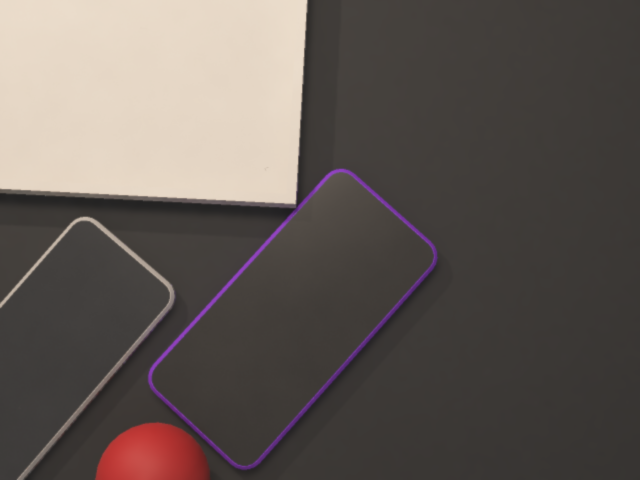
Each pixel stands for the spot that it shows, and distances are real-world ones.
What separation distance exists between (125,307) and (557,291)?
0.233 metres

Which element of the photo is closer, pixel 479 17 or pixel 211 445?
pixel 211 445

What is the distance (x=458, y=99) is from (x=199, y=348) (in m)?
0.197

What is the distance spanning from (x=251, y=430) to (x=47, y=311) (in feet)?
0.414

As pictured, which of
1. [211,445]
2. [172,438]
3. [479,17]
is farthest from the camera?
[479,17]

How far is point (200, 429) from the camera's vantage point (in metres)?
0.498

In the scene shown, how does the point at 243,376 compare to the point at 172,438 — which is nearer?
the point at 172,438

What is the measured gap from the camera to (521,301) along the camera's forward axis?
1.685ft

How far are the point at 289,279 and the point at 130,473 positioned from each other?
0.425ft

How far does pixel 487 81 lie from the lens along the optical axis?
1.731 ft

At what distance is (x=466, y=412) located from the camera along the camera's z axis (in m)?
0.507

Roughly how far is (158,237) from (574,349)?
0.234m

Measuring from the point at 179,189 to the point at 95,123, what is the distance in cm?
6.4

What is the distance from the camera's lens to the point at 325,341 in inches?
19.81

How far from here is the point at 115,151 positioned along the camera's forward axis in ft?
1.709

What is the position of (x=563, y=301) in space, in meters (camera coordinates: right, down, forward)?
(0.132, 0.033, 0.513)

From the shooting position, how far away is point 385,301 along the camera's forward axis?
1.659ft

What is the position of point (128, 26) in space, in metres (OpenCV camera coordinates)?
(-0.107, -0.119, 0.529)

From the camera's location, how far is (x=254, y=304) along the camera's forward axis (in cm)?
50.6

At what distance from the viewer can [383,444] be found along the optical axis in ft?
1.657

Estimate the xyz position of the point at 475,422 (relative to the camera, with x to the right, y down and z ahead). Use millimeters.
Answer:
(83, 98, 506)

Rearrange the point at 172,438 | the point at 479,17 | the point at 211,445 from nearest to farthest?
the point at 172,438
the point at 211,445
the point at 479,17
